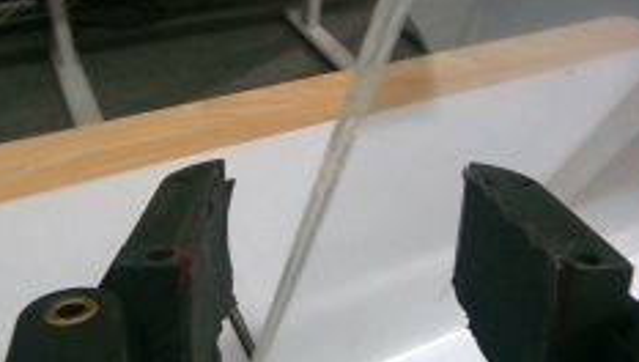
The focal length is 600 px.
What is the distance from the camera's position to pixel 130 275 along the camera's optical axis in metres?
0.072

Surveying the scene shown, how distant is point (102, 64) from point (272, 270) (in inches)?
63.03

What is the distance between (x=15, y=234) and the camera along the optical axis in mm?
292

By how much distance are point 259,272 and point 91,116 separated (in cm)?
128.9

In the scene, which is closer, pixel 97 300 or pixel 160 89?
pixel 97 300

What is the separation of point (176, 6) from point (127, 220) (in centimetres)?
192.2

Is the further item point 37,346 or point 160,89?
point 160,89

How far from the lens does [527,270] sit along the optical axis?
81 millimetres

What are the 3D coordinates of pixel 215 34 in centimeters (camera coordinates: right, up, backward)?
(-34.1, 47.7, -193.3)

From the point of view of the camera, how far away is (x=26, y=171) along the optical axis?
1.187 feet

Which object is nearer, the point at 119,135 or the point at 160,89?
the point at 119,135

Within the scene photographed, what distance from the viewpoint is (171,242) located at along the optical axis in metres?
0.077

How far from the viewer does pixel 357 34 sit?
199.4cm

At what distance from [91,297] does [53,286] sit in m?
0.224

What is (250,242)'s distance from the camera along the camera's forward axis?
30.5 centimetres

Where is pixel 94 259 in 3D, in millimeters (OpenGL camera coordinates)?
(-110, -38, -285)

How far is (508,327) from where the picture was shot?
0.283 ft

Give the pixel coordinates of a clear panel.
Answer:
(355, 122)
